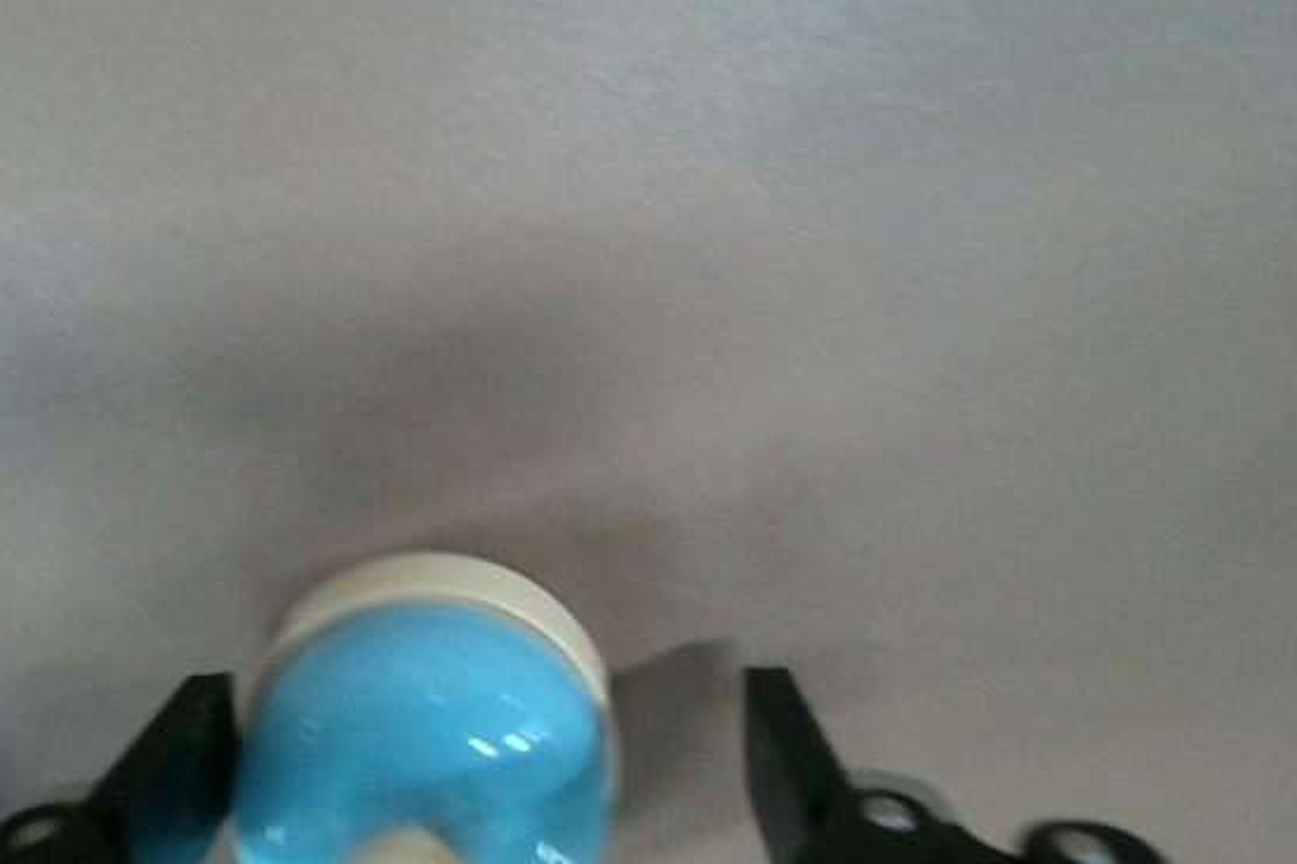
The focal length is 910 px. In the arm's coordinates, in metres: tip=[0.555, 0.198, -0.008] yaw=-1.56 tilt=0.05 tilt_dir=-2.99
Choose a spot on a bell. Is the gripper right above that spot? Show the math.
Bell: pixel (427, 768)
Going straight down, the gripper lands at: (489, 690)
Error right in the picture ≈ -0.007 m
Error up in the picture ≈ 0.007 m (measured parallel to the ground, though from here the point appears below the landing spot)
Picture right, in the arm's axes = (cos(yaw), sin(yaw)) = (cos(-1.56), sin(-1.56)) = (0.011, -1.000)
Picture up, in the arm's axes = (-sin(yaw), cos(yaw)) = (1.000, 0.011)
Move = error right · picture right + error up · picture up = -0.007 · (0.011, -1.000) + 0.007 · (1.000, 0.011) = (0.007, 0.007) m
Goal = tip + move = (0.555, 0.198) + (0.007, 0.007) = (0.562, 0.205) m
Distance to move = √(0.007² + 0.007²) = 0.010 m
Lined up (within 0.02 m)? 0.010 < 0.02, so yes
